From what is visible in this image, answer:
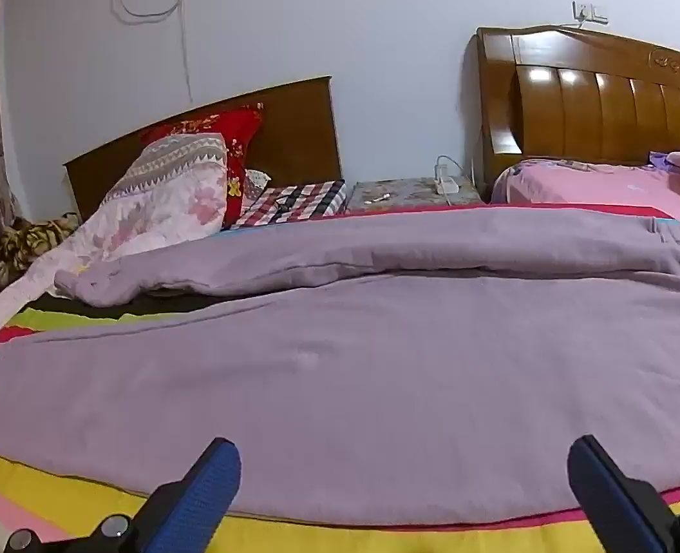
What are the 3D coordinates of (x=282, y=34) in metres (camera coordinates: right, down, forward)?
(-0.281, -1.034, 1.470)

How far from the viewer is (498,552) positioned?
0.136 m

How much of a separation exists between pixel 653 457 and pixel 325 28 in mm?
1741

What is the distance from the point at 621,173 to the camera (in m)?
1.150

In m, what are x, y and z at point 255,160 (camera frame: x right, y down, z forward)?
(-0.375, -0.511, 1.675)

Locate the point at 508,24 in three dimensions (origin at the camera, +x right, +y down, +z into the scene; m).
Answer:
(0.635, -1.087, 1.318)

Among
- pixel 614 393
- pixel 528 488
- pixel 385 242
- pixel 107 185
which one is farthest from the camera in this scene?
pixel 107 185

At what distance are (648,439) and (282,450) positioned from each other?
8.55 inches

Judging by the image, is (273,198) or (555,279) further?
(273,198)

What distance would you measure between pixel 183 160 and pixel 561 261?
4.339 ft

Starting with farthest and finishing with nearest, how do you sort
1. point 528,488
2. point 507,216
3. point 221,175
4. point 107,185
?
1. point 107,185
2. point 221,175
3. point 507,216
4. point 528,488

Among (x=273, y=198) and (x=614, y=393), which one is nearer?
(x=614, y=393)

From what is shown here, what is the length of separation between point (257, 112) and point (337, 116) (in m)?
0.336

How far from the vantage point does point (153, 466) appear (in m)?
0.219

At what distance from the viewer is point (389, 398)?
244 millimetres

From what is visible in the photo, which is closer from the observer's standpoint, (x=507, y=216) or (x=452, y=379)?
(x=452, y=379)

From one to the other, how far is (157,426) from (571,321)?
12.83 inches

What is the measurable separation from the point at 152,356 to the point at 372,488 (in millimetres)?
250

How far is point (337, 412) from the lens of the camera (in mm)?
241

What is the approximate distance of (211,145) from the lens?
1.330 meters

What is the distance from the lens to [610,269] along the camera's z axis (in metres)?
0.324

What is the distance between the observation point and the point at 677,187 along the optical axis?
3.195 ft

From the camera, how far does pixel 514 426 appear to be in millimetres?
200
